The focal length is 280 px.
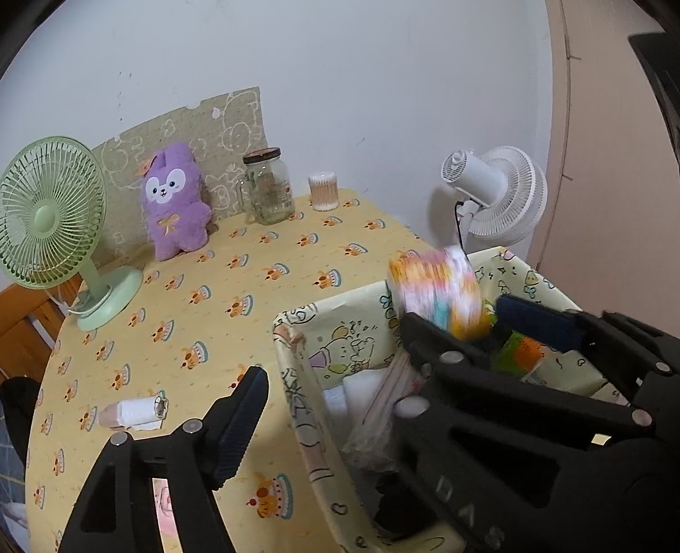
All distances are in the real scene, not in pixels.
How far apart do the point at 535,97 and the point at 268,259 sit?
1100 mm

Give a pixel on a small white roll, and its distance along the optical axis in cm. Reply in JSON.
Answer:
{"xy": [135, 413], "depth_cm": 19.2}

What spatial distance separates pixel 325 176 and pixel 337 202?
6.2 centimetres

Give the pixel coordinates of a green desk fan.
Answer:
[49,217]

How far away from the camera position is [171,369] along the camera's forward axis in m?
0.256

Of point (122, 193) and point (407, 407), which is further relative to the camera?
point (122, 193)

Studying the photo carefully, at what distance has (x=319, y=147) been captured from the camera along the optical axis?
584mm

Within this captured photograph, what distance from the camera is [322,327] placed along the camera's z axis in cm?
17.3

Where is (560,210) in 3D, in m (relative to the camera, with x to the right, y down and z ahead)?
(0.881, -0.290, 0.835)

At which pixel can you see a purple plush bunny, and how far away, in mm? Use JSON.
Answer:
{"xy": [174, 199], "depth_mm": 429}

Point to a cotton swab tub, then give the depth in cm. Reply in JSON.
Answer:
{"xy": [323, 190], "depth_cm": 52.1}

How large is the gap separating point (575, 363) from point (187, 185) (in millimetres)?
591

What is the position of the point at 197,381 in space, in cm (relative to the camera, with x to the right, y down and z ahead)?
(-14.8, 10.4, 24.2)

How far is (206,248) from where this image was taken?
47.6cm

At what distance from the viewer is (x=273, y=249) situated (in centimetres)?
43.6

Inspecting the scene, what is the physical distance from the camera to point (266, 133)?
52.4 cm

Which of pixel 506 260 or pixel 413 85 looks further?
pixel 413 85

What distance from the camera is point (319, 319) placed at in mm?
169

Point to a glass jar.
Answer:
(267, 187)

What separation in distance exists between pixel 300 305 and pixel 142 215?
46.5cm

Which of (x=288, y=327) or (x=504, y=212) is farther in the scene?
(x=504, y=212)

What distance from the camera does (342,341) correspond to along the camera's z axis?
0.184 metres

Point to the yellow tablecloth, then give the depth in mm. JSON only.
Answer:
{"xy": [238, 299], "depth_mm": 343}
